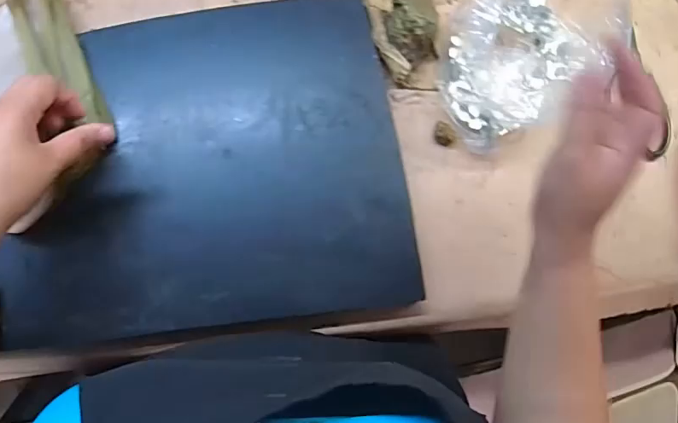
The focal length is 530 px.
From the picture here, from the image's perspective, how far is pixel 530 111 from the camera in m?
0.447

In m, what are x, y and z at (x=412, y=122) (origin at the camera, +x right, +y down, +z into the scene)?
(0.072, -0.085, 0.496)

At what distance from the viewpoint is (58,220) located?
408 millimetres

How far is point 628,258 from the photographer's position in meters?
0.521

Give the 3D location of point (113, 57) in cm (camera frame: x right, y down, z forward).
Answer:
(-20.0, -14.7, 43.8)

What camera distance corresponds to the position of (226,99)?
0.449m

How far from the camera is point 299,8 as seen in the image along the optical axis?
0.474 metres

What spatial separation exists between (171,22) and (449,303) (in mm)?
362

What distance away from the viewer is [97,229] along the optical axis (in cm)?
41.5

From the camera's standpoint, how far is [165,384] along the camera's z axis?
273 millimetres

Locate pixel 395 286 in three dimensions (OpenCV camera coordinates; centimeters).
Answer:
(4.9, 6.3, 44.7)

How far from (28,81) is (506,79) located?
0.440 meters

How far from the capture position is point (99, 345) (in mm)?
403

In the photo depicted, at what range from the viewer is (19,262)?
15.50 inches
